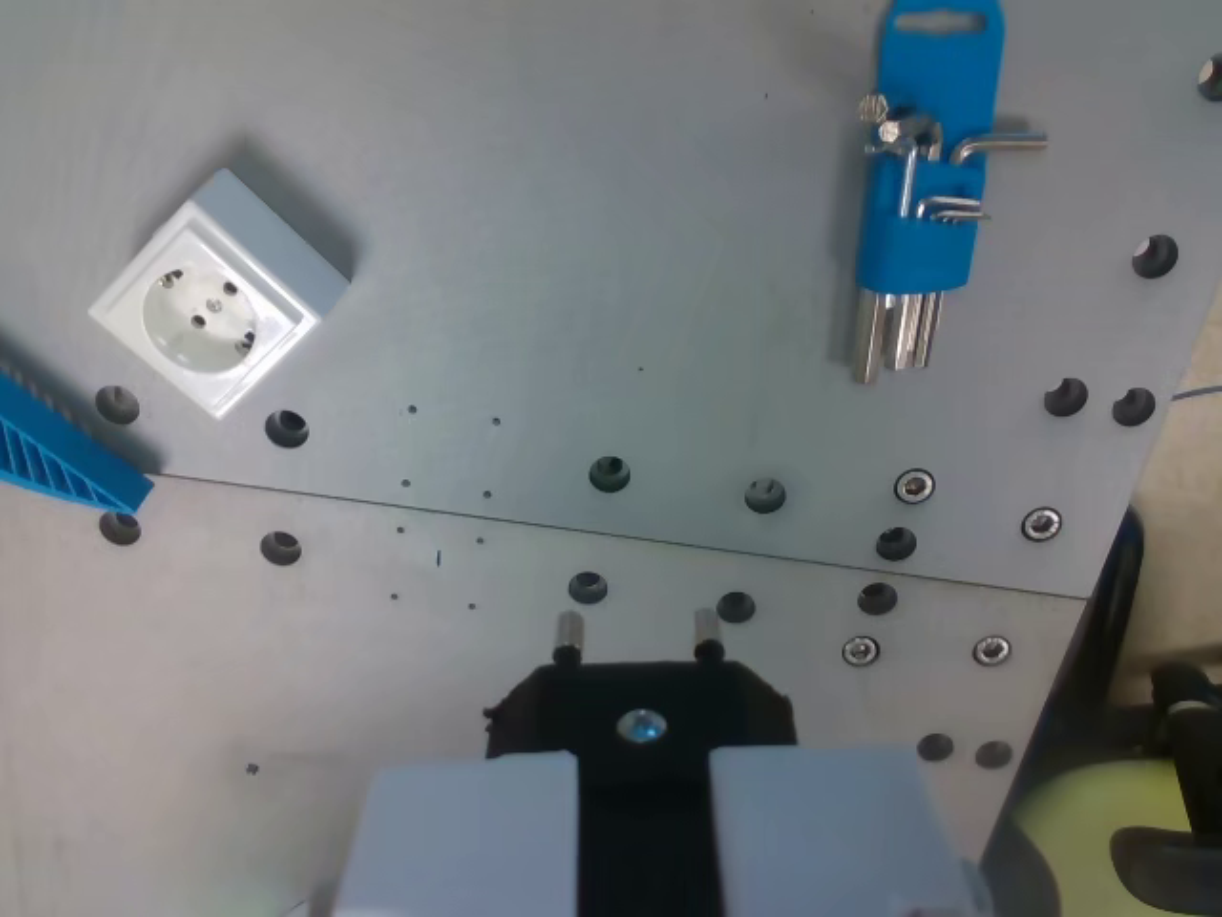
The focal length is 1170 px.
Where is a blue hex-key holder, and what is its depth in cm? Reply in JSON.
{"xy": [927, 113], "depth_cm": 43.0}
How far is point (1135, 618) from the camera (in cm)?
141.8
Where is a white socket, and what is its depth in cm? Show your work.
Location: (226, 287)
Endpoints: (154, 368), (286, 224)
Apparent span = sqrt((286 - 154)^2 + (368 - 224)^2) = 195 px
Actual span ≈ 7.3 cm
Distance = focal length * actual span / apparent span = 1170 * 7.3 / 195 = 43.8 cm
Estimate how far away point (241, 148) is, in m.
0.445
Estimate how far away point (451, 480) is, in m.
0.509
